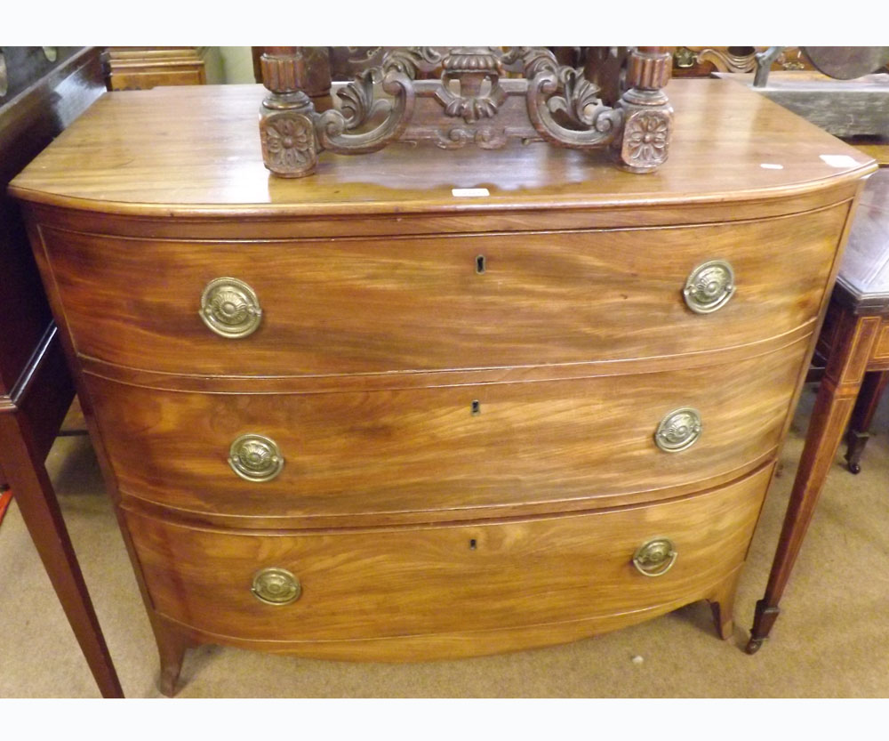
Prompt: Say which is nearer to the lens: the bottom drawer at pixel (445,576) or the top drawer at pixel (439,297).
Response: The top drawer

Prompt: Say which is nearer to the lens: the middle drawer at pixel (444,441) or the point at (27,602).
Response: The middle drawer at pixel (444,441)

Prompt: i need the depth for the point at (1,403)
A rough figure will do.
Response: 1.4 m

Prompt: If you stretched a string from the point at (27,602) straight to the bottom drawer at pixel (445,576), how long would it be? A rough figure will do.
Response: 0.8 m

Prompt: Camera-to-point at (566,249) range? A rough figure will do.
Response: 1.4 m

